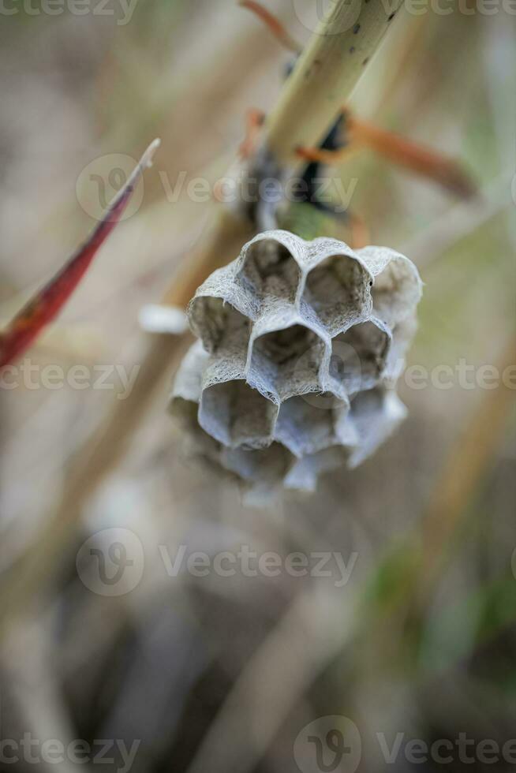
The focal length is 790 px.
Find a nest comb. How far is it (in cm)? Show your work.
Position in the image: (296, 358)
Opposite edges: (222, 467), (372, 247)
Size in the image = √((372 - 222)² + (467 - 247)²) = 266 px
Physical size ≈ 1.9 cm
Distance = focal length · physical size / size in the image = 790 · 1.9 / 266 = 5.6 cm
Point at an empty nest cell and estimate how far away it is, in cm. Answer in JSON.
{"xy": [237, 415], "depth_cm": 5.7}
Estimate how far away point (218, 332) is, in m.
0.06
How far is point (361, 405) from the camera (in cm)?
5.9
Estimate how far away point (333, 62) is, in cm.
5.2
